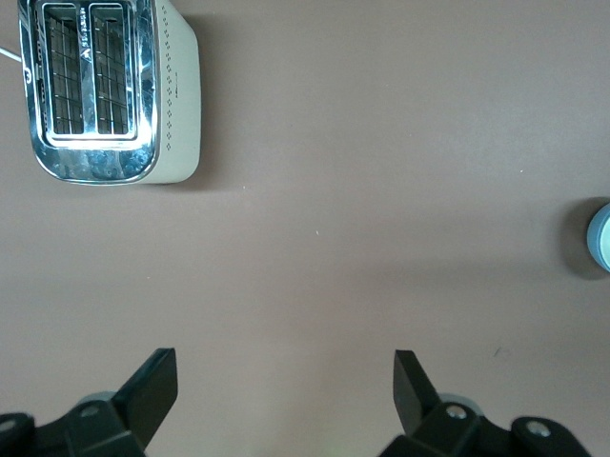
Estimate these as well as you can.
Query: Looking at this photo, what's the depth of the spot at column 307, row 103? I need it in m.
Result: 0.576m
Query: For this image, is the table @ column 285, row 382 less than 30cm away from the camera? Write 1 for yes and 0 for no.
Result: 0
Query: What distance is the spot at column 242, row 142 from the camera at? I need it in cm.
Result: 58.6cm
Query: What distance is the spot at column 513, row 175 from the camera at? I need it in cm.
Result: 58.3cm
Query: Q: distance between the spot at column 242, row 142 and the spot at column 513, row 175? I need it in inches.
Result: 17.1in
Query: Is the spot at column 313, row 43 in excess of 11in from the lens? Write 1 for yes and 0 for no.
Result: 1
